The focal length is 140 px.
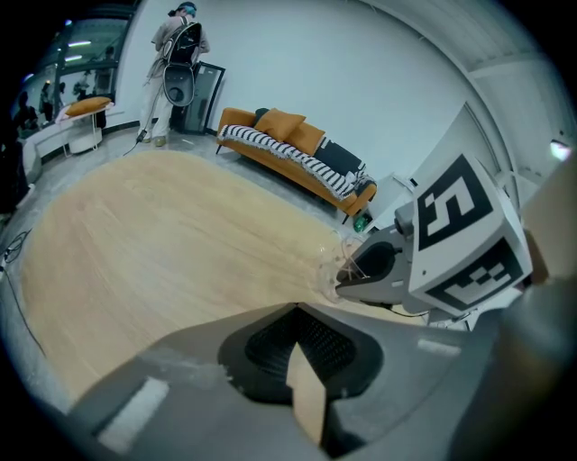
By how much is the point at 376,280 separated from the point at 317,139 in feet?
5.30

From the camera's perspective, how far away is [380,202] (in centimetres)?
148.2

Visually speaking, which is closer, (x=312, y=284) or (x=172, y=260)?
(x=172, y=260)

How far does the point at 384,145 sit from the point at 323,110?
32.13 inches

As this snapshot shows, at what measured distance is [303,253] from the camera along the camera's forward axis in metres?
0.24

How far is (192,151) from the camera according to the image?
111.5 cm

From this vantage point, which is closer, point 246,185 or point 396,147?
point 246,185

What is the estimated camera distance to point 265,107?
1316mm

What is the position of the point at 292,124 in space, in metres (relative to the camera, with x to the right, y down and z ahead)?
(0.007, -1.033, 1.098)

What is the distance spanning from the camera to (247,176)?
1217 millimetres

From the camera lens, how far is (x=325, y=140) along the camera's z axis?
1.37 meters

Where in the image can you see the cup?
[335,266]

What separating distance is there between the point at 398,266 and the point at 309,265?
5.54 inches

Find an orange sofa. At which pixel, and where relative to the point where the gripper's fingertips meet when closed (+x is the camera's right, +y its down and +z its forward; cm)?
(285,167), offset (-6.6, -64.0, 103.3)

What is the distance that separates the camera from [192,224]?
174 mm

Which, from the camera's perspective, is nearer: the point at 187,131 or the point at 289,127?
the point at 289,127

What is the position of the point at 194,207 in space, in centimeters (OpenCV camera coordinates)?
(-16.0, -4.1, 19.4)

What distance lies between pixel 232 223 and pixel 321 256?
6.70 inches

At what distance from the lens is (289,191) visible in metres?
1.37
